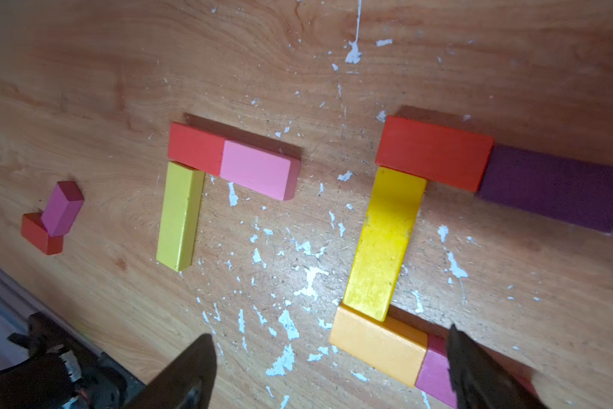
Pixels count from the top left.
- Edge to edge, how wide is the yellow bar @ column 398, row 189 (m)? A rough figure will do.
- 0.03 m
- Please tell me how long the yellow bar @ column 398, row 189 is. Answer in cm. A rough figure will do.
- 9 cm
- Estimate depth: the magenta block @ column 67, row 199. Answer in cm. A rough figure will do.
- 29 cm
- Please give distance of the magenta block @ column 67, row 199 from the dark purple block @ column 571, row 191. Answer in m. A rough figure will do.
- 0.44 m
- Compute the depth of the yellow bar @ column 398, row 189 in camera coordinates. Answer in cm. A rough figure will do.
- 16 cm
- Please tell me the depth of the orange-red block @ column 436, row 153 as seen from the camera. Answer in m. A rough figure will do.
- 0.15 m
